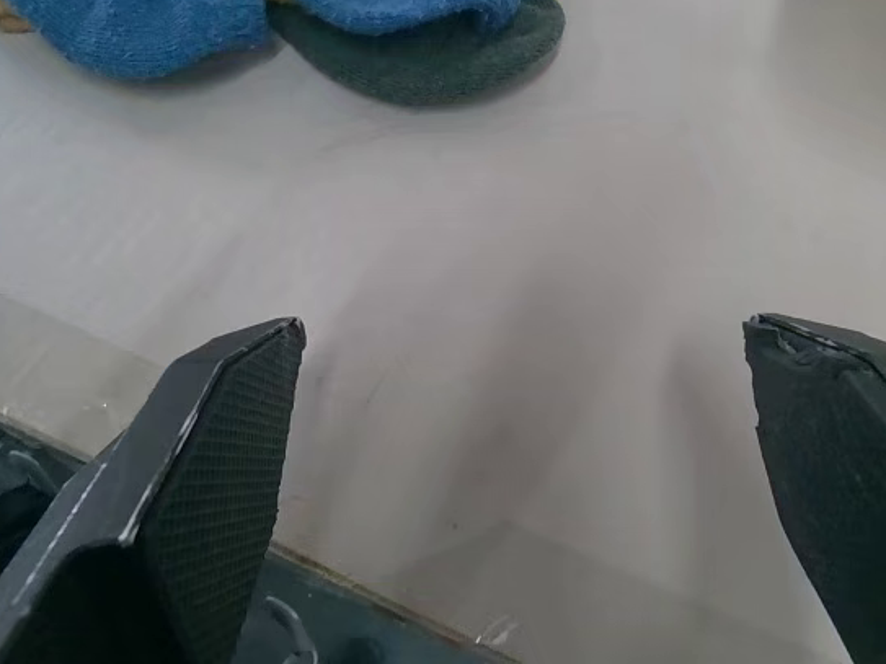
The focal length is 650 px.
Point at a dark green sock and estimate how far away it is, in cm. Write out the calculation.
Location: (439, 54)
Edges: (289, 45), (559, 39)
Size in pixels = √((559 - 289)² + (45 - 39)²) = 270 px
Actual size ≈ 7.2 cm
Depth = focal length · actual size / size in pixels = 650 · 7.2 / 270 = 17.3 cm
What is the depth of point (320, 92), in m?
0.17
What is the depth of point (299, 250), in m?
0.14
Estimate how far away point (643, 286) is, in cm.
13.8
